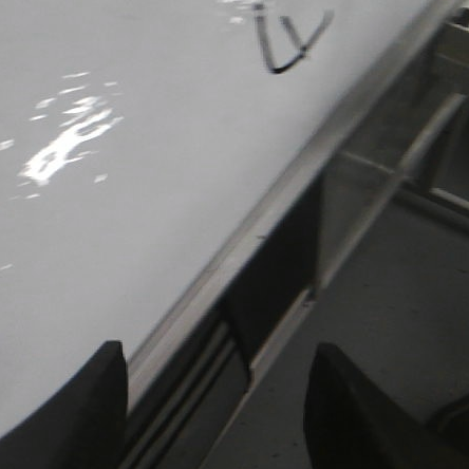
Before approaching the whiteboard at (77, 147), how far must I move horizontally and vertically to be lined up? I need it in cm.
Answer:
left 6.3 / up 2.3
From the fingertips, how far forward (along the gripper axis) is the whiteboard at (77, 147)? I need it in cm. Just the number.
Answer:
14.6
